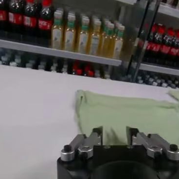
farther object (the shirt @ x=178, y=129 | point x=2, y=148)	shirt @ x=178, y=129
which farther point x=138, y=74 or point x=175, y=54	point x=138, y=74
point x=110, y=74 z-depth (millimetres)	1154
point x=170, y=71 z distance from camera (millimetres)	1067
which farther point x=2, y=78 or point x=101, y=21	point x=101, y=21
the shirt @ x=178, y=129 distance from point x=138, y=74 (millimetres)	951
dist point x=110, y=74 to point x=2, y=148 (millimetres)	967
